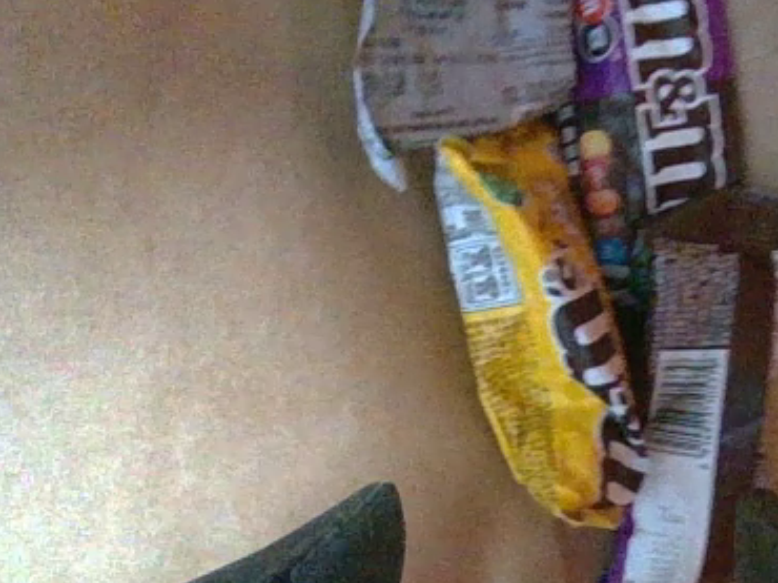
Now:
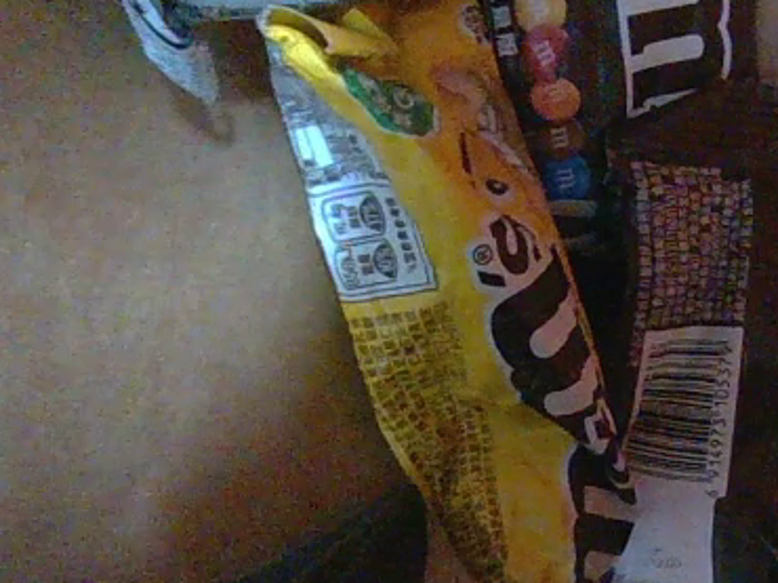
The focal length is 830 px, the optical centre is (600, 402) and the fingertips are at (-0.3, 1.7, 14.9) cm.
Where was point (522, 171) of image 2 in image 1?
[579, 239]
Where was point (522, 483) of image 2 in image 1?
[569, 431]
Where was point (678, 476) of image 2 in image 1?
[681, 453]
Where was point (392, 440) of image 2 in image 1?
[487, 407]
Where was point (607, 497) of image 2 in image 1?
[626, 452]
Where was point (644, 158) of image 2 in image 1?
[663, 236]
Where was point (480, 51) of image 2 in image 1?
[557, 169]
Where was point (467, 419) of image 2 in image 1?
[537, 397]
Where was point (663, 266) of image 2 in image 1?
[672, 306]
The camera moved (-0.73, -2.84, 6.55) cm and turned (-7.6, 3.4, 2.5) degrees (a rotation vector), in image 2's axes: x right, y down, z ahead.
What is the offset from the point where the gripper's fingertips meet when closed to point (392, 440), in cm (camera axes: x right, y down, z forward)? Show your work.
Same point in image 1: (487, 407)
Lens distortion: small
Without the rotation = (487, 407) rotated by (7.6, -3.4, -2.5) degrees = (433, 302)
Shift in y = 302 − 440 = -138 px
Pixels from centre = 302 − 402 = -100 px
Depth = (focal length × move down − pixels from centre × move ahead) / shift = (830 × (-2.84) − (-100) × 6.55) / (-138) = (-2357.2 − (-655)) / (-138) = -1702.2 / (-138) = 12.3 cm
Right of the camera = (x − centre x) × depth / focal length = (392 − 600) × 12.3 / 830 = -3.1 cm
Down from the camera = (y − centre y) × depth / focal length = (440 − 402) × 12.3 / 830 = 0.6 cm
Offset = (right, down, depth) − fingertips = (-3.1, 0.6, 12.3) − (-0.3, 1.7, 14.9) = (-2.8, -1.1, -2.6) cm
Is that point where the fingertips would close? no
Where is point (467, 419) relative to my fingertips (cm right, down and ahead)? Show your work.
Same point in image 1: (537, 397)
Lens distortion: small
Without the rotation = (537, 397) rotated by (7.6, -3.4, -2.5) degrees = (484, 290)
Shift in y = 290 − 419 = -129 px
Pixels from centre = 290 − 402 = -112 px
Depth = (focal length × move down − pixels from centre × move ahead) / shift = (830 × (-2.84) − (-112) × 6.55) / (-129) = (-2357.2 − (-733.6)) / (-129) = -1623.6 / (-129) = 12.6 cm
Right of the camera = (x − centre x) × depth / focal length = (467 − 600) × 12.6 / 830 = -2.0 cm
Down from the camera = (y − centre y) × depth / focal length = (419 − 402) × 12.6 / 830 = 0.3 cm
Offset = (right, down, depth) − fingertips = (-2.0, 0.3, 12.6) − (-0.3, 1.7, 14.9) = (-1.7, -1.4, -2.3) cm
Is that point where the fingertips would close? no
